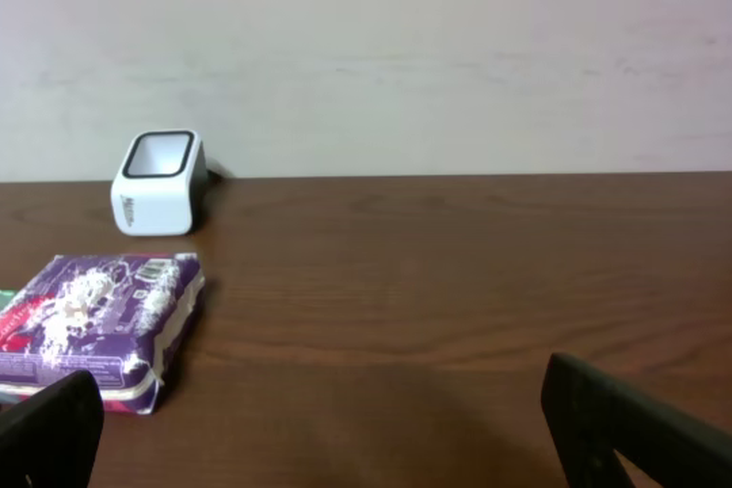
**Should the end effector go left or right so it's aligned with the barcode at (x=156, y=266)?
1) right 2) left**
2

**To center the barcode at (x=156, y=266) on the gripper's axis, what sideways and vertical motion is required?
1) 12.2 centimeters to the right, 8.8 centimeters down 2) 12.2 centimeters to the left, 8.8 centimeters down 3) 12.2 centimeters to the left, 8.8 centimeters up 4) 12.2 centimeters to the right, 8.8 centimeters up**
2

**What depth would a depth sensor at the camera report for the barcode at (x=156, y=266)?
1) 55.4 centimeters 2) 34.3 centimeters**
2

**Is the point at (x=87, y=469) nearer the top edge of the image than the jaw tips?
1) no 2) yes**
1

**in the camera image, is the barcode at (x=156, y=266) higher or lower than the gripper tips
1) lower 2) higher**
2

